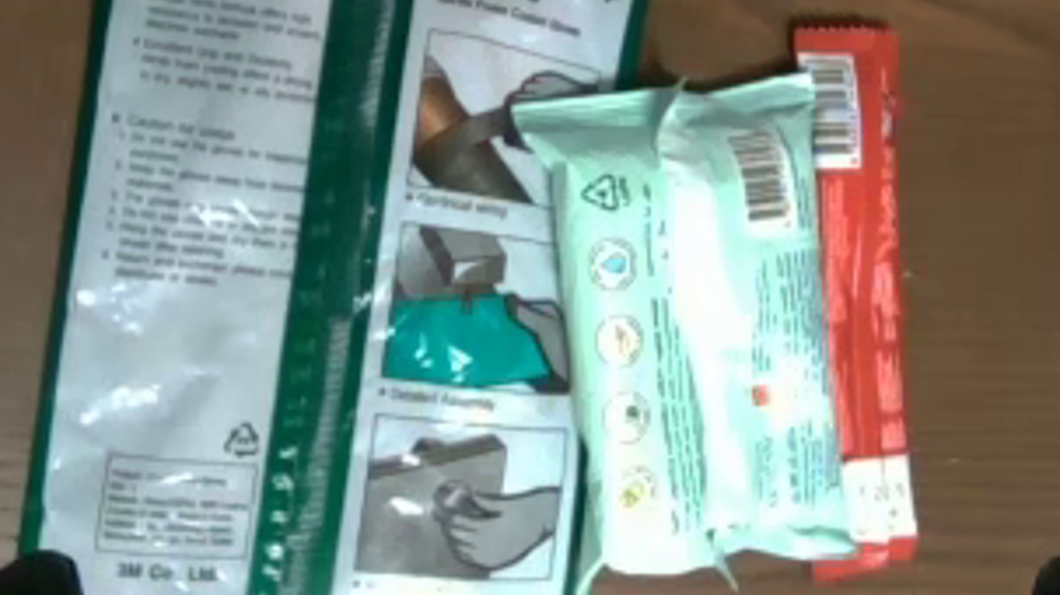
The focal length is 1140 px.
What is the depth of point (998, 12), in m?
0.34
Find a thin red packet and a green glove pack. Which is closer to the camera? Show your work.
Thin red packet: at (858, 288), depth ~ 31.6 cm
Green glove pack: at (348, 218), depth ~ 27.5 cm
Comparison: 27.5 < 31.6
Closer to the camera: green glove pack
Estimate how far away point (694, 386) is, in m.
0.29
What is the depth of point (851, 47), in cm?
32.0
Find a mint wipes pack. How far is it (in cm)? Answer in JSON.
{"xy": [711, 320], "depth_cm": 28.9}
